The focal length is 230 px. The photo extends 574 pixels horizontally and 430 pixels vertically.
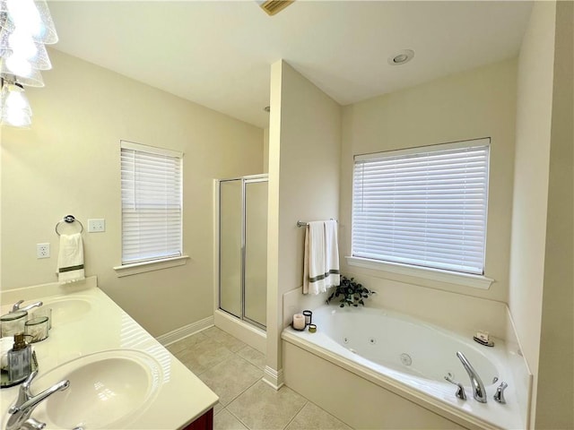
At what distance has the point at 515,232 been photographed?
5.15ft

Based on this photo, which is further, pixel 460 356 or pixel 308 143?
pixel 308 143

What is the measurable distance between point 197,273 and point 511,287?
2.83 meters

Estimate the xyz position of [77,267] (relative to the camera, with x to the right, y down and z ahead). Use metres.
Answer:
(-1.61, 0.40, 1.76)

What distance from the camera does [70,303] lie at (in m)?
1.66

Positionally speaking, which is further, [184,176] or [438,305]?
[184,176]

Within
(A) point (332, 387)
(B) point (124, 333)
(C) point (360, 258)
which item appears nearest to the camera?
(B) point (124, 333)

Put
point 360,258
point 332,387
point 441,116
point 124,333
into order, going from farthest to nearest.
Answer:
point 360,258
point 441,116
point 332,387
point 124,333

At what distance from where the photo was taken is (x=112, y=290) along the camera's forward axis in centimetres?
201

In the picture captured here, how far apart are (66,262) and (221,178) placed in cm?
158

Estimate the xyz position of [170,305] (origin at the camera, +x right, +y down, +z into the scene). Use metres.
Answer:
(-1.23, 0.95, 2.42)

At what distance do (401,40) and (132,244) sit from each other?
9.01ft

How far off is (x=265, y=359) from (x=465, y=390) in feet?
5.21

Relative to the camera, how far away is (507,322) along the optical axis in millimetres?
1691

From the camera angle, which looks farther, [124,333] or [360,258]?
[360,258]

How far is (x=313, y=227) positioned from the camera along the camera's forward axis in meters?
2.09

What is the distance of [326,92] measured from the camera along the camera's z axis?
7.57 feet

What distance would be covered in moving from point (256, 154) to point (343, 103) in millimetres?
1324

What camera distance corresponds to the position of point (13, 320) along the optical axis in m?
1.17

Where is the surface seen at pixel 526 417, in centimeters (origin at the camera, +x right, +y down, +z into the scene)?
(109, 92, 104)

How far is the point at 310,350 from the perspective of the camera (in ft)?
5.69

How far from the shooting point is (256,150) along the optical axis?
10.6 feet

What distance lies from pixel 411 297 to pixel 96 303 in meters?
2.59
